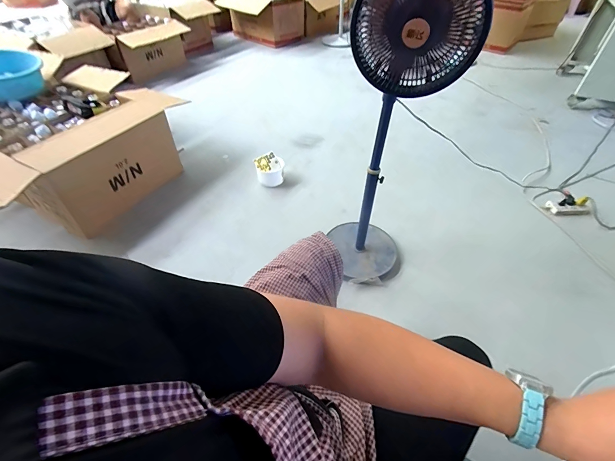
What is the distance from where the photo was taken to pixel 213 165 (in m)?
1.75

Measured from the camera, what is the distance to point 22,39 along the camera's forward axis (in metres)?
0.94

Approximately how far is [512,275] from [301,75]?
1908 millimetres

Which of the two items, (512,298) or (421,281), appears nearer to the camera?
(512,298)

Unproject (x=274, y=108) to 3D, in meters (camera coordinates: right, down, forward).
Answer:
(-0.232, -0.874, 2.262)

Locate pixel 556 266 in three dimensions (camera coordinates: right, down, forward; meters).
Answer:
(1.097, 0.158, 1.396)

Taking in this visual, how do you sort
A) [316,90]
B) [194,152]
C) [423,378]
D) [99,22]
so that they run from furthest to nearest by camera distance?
1. [316,90]
2. [194,152]
3. [99,22]
4. [423,378]

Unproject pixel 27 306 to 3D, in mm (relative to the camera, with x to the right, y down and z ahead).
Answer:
(-129, 35, 146)

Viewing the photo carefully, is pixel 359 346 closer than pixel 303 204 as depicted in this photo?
Yes

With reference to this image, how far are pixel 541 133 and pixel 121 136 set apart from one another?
2381mm

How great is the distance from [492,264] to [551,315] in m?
0.33

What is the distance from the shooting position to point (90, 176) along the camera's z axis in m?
1.06

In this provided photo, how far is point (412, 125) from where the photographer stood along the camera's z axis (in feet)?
5.61

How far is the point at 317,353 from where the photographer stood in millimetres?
331

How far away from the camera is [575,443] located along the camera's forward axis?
0.852ft

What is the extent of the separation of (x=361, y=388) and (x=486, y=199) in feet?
5.29

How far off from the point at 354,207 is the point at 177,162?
901mm

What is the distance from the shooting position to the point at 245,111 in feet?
7.25

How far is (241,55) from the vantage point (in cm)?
251.5

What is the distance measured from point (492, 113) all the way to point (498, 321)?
1507 millimetres

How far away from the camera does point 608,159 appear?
184.9 centimetres

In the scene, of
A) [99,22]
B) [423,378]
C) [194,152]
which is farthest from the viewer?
[194,152]

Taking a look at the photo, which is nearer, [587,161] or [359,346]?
[359,346]
